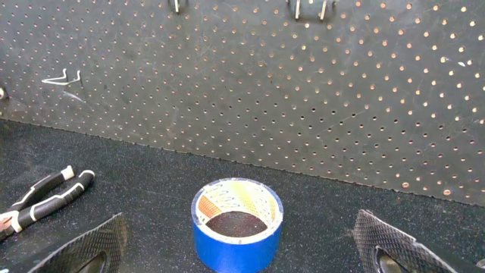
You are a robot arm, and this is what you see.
Tap the blue tape roll near [231, 254] on its right side, camera view. Does the blue tape roll near [231, 254] end up closer or farther, relative to the pliers near [20, 216]?
closer
If the arm is centered on the pliers near [20, 216] and needs to be centered on the blue tape roll near [231, 254], does it move right or left in the camera view?
right
